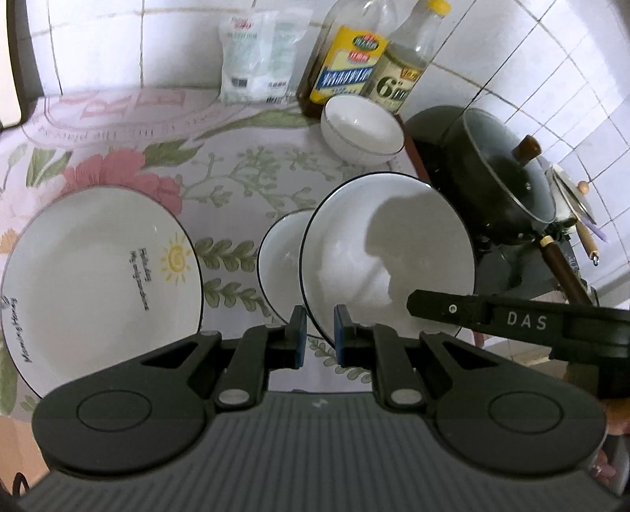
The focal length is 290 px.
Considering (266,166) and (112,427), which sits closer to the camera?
(112,427)

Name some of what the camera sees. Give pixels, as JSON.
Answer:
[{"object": "smaller matching bowl", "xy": [282, 263]}]

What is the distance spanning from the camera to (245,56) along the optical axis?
1.046 ft

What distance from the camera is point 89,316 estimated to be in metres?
0.191

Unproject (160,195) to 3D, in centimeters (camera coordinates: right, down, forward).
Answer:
(-17.2, -5.2, 28.9)

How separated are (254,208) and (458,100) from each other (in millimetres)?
474

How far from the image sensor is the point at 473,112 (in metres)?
0.438

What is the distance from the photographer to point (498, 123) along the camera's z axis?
0.441 meters

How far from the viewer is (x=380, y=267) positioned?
0.640 ft

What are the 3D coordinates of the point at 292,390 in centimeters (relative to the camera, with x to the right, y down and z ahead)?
(-2.3, 13.7, 24.9)

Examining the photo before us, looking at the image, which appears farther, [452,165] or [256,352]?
[452,165]

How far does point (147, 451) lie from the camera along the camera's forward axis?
1.51 inches

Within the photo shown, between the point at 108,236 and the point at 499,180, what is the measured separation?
0.481 meters

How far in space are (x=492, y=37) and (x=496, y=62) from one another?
0.214 feet

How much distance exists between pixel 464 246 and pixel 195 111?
373mm

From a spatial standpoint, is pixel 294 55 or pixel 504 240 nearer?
pixel 294 55

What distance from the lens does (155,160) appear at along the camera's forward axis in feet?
0.998

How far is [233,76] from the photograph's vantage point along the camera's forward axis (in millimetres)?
339
